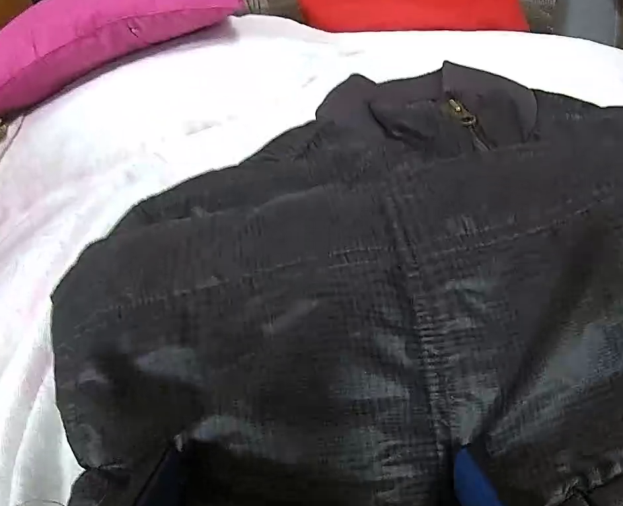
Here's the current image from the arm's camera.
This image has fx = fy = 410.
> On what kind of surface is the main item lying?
A white cloth cover
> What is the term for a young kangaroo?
A joey
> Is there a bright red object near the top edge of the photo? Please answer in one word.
Yes
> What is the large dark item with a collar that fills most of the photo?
A dark jacket
> Please estimate how far the white quilted bed cover at [198, 104] lies from the magenta pillow at [94, 30]. (in centimetres) A rough figure will do. Tell me briefly.
approx 16 centimeters
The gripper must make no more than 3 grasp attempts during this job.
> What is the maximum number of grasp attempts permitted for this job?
The maximum permitted is 3 grasp attempts.
